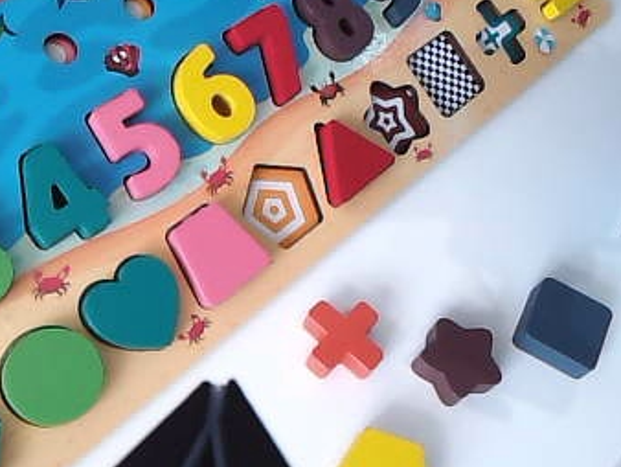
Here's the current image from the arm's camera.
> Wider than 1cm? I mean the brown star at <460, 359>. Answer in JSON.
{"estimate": true}
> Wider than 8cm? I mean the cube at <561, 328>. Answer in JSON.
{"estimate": false}
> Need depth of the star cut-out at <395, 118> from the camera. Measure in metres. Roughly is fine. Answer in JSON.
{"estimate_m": 0.37}
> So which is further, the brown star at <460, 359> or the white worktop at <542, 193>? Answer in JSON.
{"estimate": "white worktop"}
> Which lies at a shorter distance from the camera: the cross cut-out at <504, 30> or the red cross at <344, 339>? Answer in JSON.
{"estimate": "red cross"}
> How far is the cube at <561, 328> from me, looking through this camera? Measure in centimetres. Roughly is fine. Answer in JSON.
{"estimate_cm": 34}
